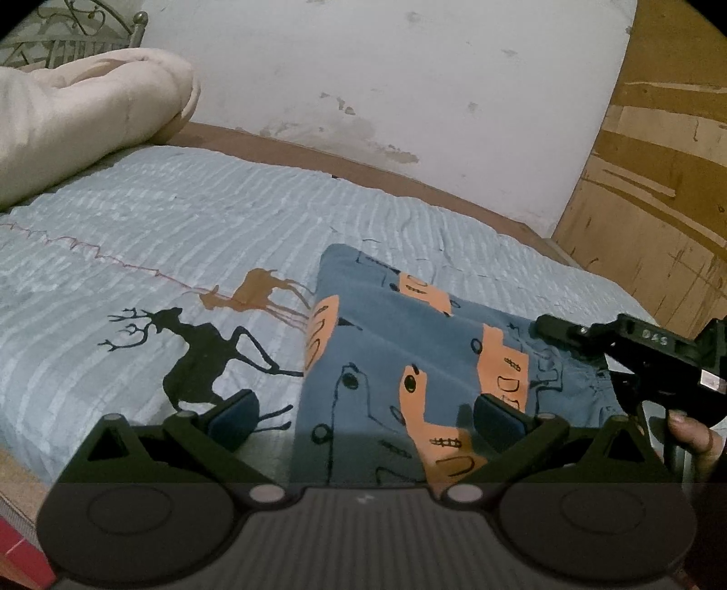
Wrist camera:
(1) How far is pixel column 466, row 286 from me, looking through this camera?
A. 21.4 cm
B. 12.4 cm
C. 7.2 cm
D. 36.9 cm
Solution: D. 36.9 cm
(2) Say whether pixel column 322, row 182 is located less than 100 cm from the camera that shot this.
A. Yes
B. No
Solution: A. Yes
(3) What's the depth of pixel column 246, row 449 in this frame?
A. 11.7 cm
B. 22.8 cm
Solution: A. 11.7 cm
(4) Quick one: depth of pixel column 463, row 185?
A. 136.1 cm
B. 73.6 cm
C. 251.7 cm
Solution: A. 136.1 cm
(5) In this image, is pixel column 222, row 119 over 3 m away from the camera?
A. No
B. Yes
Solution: A. No
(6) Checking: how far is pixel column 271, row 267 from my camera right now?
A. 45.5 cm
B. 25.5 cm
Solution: B. 25.5 cm
